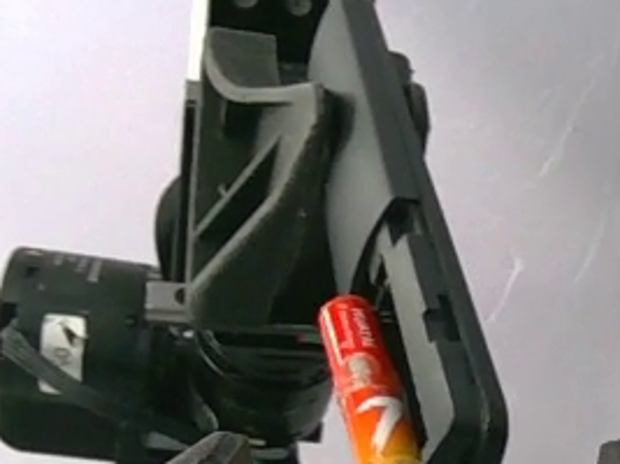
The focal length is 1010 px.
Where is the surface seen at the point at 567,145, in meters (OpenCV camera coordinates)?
(0.209, -0.071, 0.804)

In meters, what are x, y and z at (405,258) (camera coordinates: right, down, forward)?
(0.016, 0.005, 0.169)

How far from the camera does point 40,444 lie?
1.228 ft

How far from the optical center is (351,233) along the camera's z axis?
19.8cm

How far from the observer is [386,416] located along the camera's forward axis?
0.158 metres

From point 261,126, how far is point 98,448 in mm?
157

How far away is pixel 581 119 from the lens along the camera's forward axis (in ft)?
2.648

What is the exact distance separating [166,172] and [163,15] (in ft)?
0.374

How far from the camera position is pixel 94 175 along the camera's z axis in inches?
29.74

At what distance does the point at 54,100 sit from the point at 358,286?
1.982 ft

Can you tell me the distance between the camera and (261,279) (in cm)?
25.8

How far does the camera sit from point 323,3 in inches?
14.07

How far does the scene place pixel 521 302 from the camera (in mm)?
787

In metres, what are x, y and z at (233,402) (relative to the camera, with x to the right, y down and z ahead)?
(-0.026, 0.061, 0.361)

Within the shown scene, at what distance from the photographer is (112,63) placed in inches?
30.08

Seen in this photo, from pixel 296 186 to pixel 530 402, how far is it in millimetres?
596

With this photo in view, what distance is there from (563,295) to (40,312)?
20.48 inches

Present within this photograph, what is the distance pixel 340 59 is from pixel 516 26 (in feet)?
1.992
